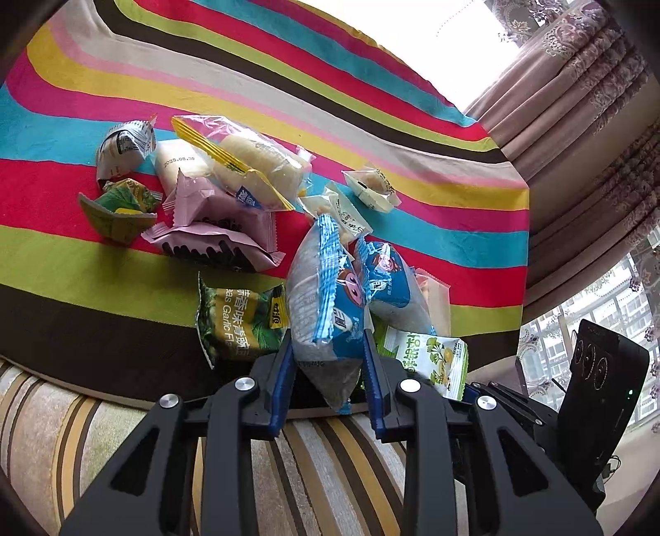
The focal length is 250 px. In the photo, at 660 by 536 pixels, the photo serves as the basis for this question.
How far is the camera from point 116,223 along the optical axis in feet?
0.33

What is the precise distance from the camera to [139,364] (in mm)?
100

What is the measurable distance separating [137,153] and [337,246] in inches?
6.04

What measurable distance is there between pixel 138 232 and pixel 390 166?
367mm

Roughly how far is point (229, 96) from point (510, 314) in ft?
1.77

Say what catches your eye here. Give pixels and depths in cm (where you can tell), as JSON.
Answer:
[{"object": "striped cloth", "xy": [413, 136], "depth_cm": 43.8}, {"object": "blue-and-clear snack packet", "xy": [326, 297]}, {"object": "green garlic-pea packet", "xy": [239, 322], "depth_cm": 12.9}, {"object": "yellow-trimmed cake packet", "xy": [256, 165], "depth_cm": 12.8}]

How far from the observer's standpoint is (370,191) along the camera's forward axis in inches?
9.79

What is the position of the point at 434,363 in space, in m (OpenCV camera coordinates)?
(0.069, 0.060, 0.152)

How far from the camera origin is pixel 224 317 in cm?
12.2

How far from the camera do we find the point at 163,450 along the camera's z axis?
0.144ft

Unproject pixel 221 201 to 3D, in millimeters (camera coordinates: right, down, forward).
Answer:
(-66, -44, 139)

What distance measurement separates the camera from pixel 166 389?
10.3cm

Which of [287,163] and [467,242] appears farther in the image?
[467,242]

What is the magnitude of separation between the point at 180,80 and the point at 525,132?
2.129 feet

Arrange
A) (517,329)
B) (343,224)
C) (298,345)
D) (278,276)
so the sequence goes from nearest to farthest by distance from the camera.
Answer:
(298,345) → (278,276) → (343,224) → (517,329)

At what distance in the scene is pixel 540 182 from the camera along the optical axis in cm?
50.0

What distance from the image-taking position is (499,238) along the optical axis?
15.02 inches

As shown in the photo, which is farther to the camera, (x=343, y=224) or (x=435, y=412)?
(x=343, y=224)
